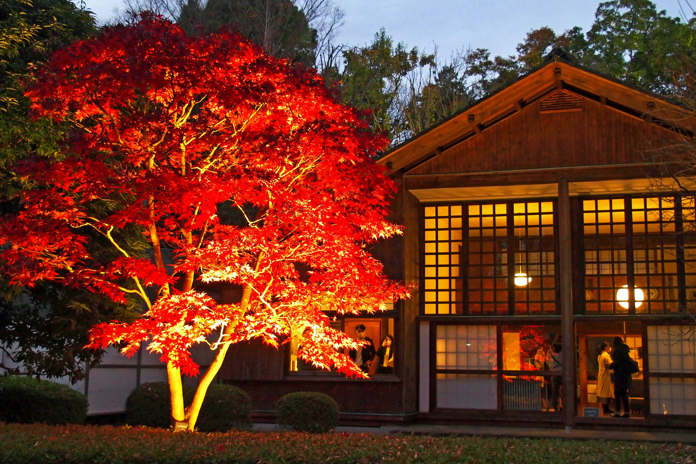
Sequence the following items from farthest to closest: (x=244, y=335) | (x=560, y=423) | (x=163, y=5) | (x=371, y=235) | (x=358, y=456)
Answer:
(x=163, y=5) > (x=560, y=423) > (x=371, y=235) > (x=244, y=335) > (x=358, y=456)

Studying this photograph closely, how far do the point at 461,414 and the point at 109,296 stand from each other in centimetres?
817

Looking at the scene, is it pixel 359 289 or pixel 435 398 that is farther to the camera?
pixel 435 398

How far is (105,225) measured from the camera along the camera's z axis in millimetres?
9672

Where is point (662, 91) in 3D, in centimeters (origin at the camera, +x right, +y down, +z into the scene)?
(1140, -509, 2514)

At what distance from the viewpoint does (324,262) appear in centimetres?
1070

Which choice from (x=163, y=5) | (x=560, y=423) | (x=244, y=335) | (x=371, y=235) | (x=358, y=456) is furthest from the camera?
(x=163, y=5)

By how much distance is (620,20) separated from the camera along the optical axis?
30.8 m

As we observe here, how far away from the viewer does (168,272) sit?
788 inches

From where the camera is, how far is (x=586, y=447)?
8.38m

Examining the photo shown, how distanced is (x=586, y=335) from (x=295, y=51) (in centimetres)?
1618

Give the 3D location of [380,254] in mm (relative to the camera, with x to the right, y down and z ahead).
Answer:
(707, 492, 15258)

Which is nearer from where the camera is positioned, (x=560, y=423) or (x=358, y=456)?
(x=358, y=456)

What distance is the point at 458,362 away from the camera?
1548 cm

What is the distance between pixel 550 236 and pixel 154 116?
952 cm

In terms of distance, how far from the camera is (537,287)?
51.1 ft

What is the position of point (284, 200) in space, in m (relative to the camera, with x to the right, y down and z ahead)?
(-0.92, -0.46, 10.15)

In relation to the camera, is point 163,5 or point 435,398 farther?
point 163,5

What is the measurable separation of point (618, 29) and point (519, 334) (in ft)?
67.5

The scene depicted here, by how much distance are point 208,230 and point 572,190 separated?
8.34 meters

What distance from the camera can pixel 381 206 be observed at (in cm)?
1291

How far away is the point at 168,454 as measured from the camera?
765cm

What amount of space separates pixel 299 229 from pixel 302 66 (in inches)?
102
